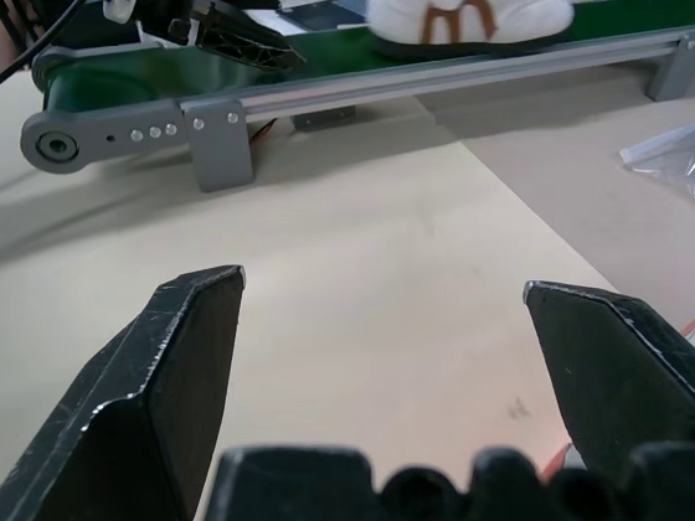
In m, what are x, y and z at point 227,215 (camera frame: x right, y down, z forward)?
(-0.085, -0.032, 0.351)

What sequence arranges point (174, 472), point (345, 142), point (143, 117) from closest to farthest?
point (174, 472)
point (143, 117)
point (345, 142)

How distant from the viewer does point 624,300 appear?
0.248ft

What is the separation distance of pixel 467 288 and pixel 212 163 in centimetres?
19.1

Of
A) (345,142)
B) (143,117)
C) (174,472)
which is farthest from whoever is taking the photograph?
(345,142)

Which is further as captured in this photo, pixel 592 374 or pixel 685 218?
pixel 685 218

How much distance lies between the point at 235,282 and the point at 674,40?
0.508 metres

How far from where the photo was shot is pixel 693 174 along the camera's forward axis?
35.9cm

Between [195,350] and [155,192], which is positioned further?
[155,192]

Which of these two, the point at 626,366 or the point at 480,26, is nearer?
the point at 626,366

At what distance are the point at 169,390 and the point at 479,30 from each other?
384mm

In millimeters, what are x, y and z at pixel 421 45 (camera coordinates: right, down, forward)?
(56, -163, 370)

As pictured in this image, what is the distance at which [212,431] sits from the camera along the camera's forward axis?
0.257ft

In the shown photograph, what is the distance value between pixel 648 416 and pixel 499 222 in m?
0.295

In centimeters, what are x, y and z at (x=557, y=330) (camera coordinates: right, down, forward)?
(3.9, 1.3, 9.1)

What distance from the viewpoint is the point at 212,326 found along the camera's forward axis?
0.081m

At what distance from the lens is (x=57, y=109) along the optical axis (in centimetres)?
29.9

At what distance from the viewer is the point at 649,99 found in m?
0.482

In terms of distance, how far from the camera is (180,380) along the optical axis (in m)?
0.066

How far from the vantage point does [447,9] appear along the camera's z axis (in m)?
0.358

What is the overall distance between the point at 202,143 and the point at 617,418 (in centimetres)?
30.7

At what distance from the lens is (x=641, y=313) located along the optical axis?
7.3 cm

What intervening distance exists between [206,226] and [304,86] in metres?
0.118
